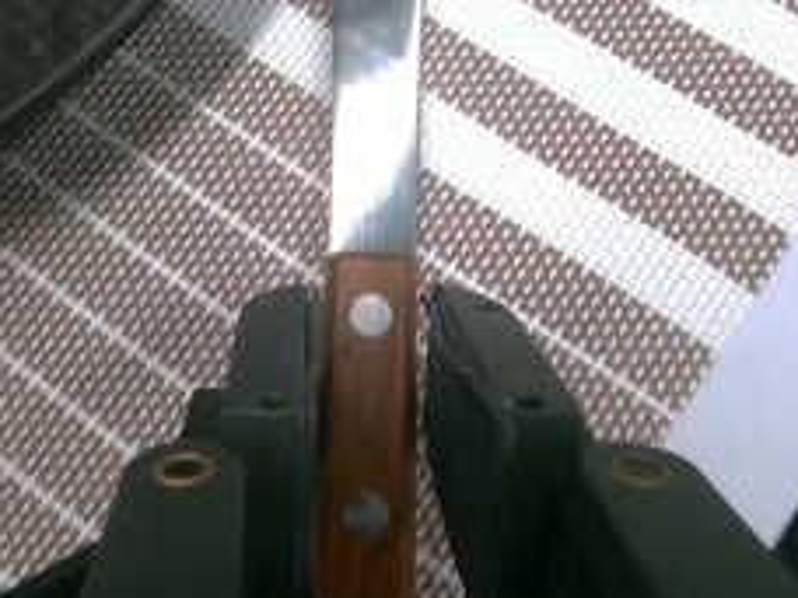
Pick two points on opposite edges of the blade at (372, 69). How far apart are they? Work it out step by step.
Physical size ≈ 1.2 cm
Opposite edges: (334, 69), (418, 71)
Size in the image = √((418 - 334)² + (71 - 69)²) = 84 px
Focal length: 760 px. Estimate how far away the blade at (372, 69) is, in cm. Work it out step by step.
Depth = focal length · physical size / size in the image = 760 · 1.2 / 84 = 10.9 cm
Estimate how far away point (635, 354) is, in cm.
11.6
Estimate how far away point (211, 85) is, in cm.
12.6
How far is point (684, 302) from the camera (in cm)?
11.7
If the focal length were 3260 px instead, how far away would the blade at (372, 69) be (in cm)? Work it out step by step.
Depth = focal length · physical size / size in the image = 3260 · 1.2 / 84 = 46.6 cm
